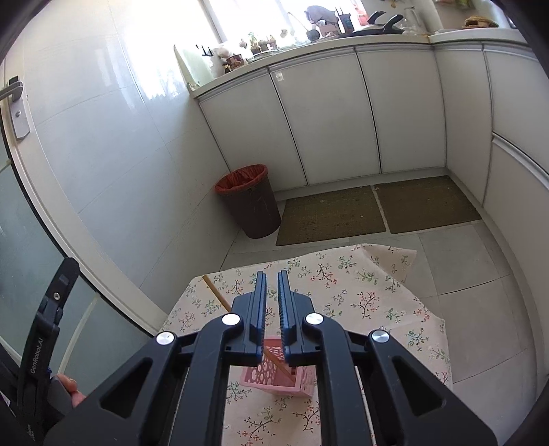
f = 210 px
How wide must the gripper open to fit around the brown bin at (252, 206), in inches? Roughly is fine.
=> 9 inches wide.
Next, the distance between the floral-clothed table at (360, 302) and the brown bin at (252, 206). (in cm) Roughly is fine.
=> roughly 68 centimetres
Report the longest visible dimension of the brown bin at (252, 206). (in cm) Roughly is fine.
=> Maybe 37 centimetres.
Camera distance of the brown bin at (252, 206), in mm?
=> The depth is 934 millimetres.
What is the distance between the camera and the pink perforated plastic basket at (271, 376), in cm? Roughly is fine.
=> Somewhere near 26 centimetres.
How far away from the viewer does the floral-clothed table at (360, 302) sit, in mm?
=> I'd say 347 millimetres.
